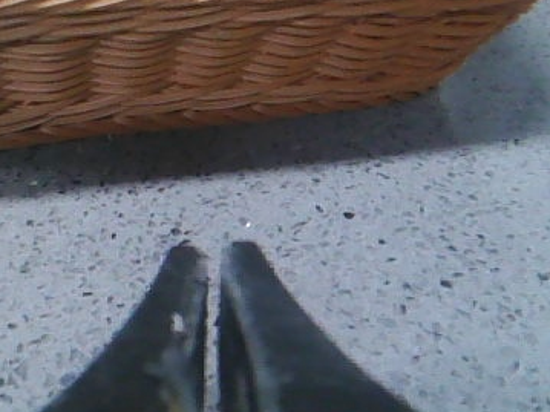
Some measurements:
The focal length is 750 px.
Work out how far the surface at (x=463, y=235) is from the camera's viewpoint. Round it. Answer: 8 in
How far does the surface at (x=284, y=97) sit from the surface at (x=184, y=362)? Round it. Answer: 5 in
When you look at this photo, can you tell me which of the two, the surface at (x=284, y=97) or the surface at (x=170, y=65), is positioned farther away from the camera that took it? Answer: the surface at (x=284, y=97)
Compute the depth of the surface at (x=83, y=239) in camera coordinates. Round it. Answer: 7 in
Give me the range from the camera to the surface at (x=29, y=5). Round it. Answer: 6 in
Tell me how much more distant the surface at (x=437, y=222) is than the surface at (x=184, y=362). Round it. Answer: 5 in
